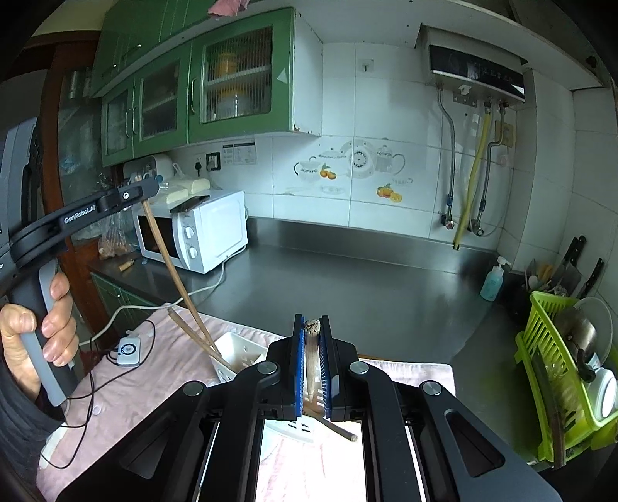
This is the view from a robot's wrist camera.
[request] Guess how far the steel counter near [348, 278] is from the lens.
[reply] About 82.7 centimetres.
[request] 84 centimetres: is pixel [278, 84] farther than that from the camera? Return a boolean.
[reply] False
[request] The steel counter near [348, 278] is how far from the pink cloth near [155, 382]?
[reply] About 67.6 centimetres.
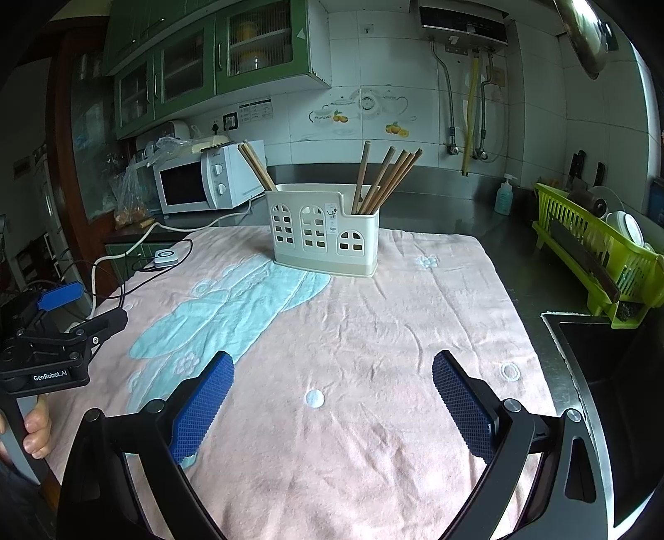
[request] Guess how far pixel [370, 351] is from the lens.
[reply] About 29.2 centimetres.
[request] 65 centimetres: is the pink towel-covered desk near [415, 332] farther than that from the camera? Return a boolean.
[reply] False
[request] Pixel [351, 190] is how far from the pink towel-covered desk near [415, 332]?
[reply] About 25.7 centimetres.
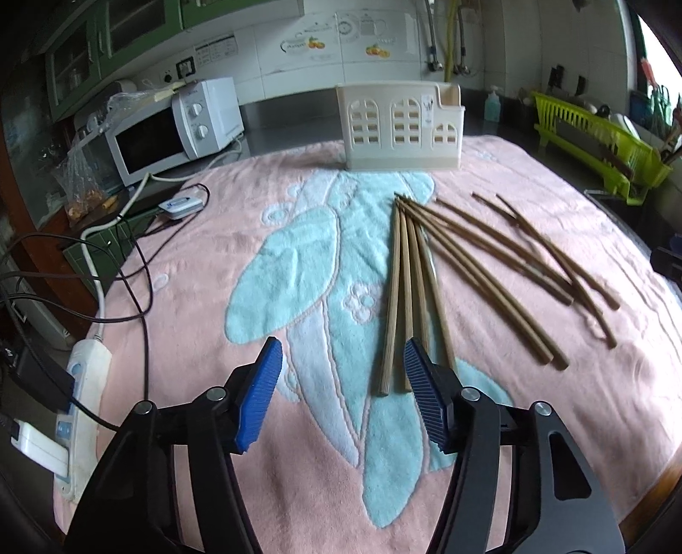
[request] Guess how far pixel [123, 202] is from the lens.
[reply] About 59.6 centimetres.
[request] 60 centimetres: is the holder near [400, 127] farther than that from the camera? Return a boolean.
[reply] False
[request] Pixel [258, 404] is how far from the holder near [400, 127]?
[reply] About 38.8 centimetres.
